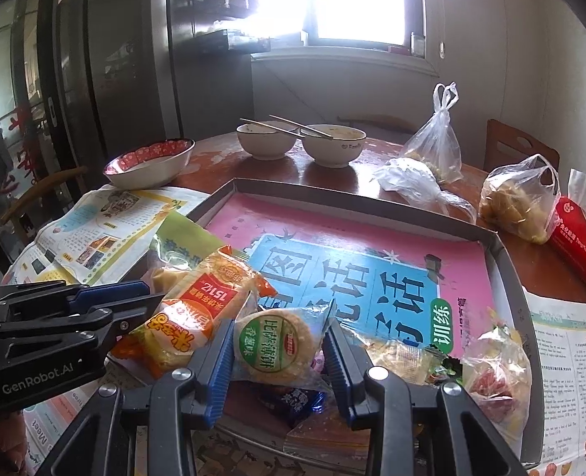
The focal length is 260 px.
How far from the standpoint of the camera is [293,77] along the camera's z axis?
3.618 feet

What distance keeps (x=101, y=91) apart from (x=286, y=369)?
1225 millimetres

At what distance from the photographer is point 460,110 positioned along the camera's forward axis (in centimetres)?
90.2

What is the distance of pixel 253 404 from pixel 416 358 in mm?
90

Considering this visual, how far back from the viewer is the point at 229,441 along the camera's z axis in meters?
0.108

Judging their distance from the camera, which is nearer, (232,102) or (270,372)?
(270,372)

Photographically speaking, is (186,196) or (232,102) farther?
(232,102)

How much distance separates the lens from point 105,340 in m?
0.080

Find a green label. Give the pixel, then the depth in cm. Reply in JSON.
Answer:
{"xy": [275, 345], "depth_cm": 10.1}

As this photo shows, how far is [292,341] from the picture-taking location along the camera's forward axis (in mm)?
101

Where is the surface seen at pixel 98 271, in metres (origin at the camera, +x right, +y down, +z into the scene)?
(-0.209, 0.031, 0.215)

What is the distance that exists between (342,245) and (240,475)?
0.660 ft

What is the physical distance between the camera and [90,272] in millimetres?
213

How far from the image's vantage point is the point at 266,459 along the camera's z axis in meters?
0.101

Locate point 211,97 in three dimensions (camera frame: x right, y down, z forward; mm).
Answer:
(-325, -586, 903)

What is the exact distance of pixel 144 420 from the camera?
54 millimetres

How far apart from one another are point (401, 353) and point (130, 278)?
188 millimetres

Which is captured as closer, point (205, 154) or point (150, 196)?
point (150, 196)
